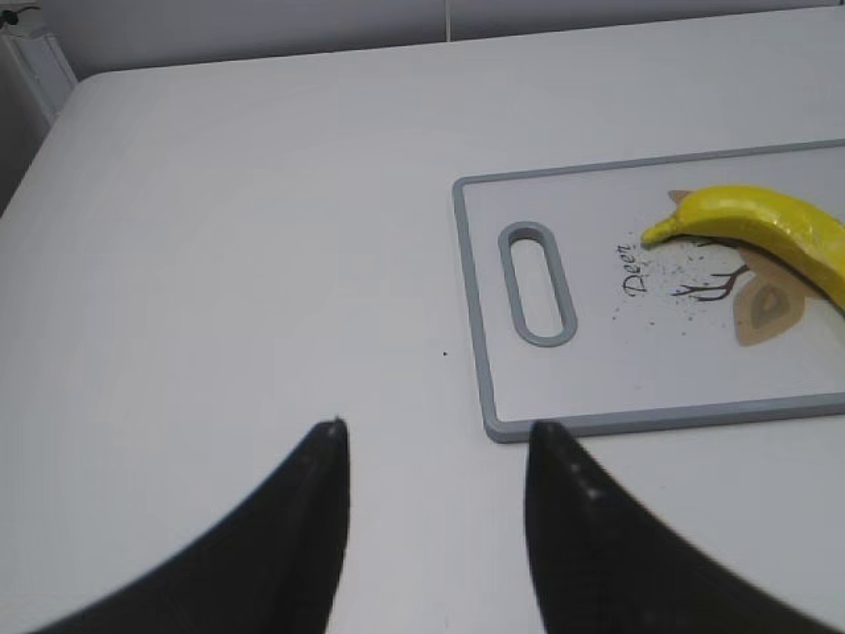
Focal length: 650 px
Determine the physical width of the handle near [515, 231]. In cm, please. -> It measures about 4.1cm.
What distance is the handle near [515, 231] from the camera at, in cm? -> Maybe 47.5cm.
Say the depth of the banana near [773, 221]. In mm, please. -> Maybe 421mm.
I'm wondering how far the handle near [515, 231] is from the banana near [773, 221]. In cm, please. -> My estimate is 16.7cm.
